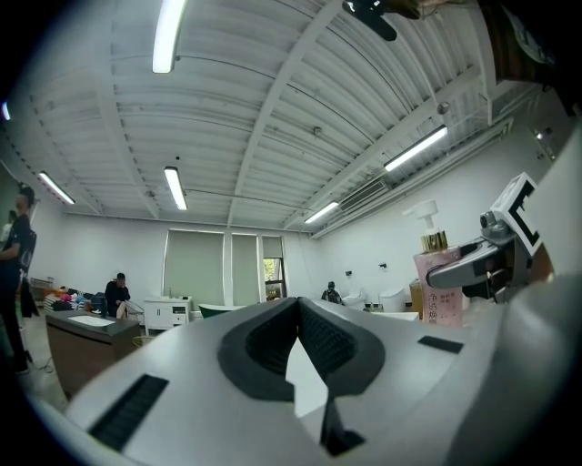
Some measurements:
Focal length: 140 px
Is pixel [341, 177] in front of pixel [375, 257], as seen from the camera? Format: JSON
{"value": true}
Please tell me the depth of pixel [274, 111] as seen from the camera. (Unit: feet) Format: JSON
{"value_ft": 4.2}
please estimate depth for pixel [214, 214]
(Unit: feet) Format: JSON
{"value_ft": 10.6}
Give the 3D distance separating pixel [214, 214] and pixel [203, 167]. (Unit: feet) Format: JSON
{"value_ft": 5.3}
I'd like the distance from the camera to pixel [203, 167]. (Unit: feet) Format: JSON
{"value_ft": 6.1}
